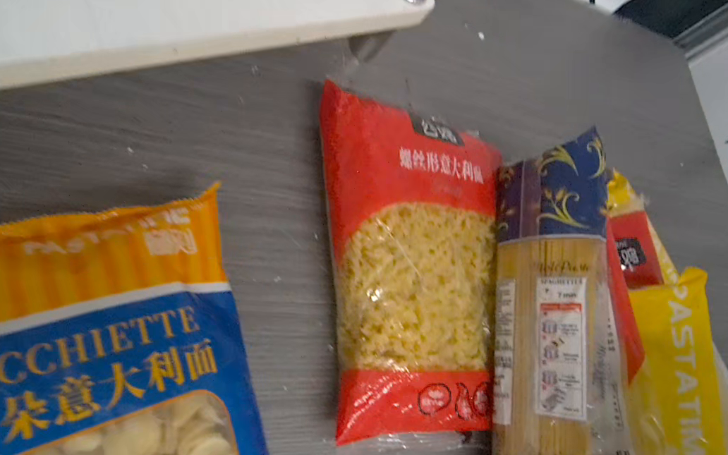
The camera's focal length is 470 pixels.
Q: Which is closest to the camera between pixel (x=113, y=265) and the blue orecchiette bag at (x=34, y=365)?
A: blue orecchiette bag at (x=34, y=365)
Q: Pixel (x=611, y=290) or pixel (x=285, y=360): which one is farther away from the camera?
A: pixel (x=611, y=290)
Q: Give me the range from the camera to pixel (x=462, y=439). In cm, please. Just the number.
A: 33.1
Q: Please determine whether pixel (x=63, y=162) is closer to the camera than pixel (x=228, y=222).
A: Yes
